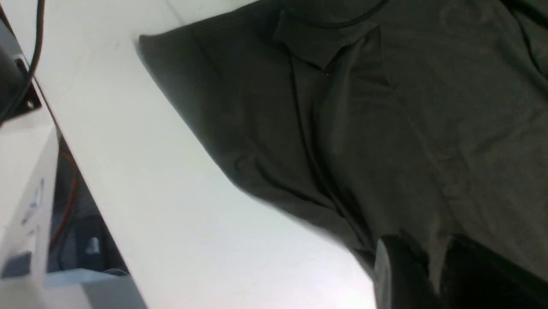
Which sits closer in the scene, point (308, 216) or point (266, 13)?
point (308, 216)

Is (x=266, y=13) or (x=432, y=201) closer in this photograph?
(x=432, y=201)

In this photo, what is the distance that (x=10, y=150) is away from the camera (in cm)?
44.1

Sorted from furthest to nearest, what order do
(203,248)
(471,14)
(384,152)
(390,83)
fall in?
(471,14), (390,83), (384,152), (203,248)

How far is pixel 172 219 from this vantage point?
40.3 centimetres

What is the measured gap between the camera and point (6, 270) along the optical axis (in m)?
0.48

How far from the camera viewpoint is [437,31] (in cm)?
54.5

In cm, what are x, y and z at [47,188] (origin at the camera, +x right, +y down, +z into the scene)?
(-29.1, 3.3, 48.5)

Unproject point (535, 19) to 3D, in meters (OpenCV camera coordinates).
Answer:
(0.370, -0.207, 0.566)

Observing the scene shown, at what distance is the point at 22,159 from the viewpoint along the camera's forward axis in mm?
444

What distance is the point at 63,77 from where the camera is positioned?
1.537 ft

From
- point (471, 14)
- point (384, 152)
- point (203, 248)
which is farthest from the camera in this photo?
point (471, 14)

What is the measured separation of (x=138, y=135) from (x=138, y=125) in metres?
0.01

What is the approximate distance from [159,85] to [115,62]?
6.6cm

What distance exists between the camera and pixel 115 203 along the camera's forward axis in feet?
1.33

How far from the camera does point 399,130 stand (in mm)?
468

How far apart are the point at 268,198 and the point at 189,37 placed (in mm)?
243

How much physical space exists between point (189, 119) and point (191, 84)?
49 millimetres

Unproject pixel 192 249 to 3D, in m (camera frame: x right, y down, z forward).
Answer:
(-0.090, 0.088, 0.391)

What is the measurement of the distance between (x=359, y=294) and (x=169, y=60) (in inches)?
13.80

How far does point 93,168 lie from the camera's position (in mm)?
422

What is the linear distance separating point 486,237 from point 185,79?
386 millimetres

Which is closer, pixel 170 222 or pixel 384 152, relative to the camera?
pixel 170 222
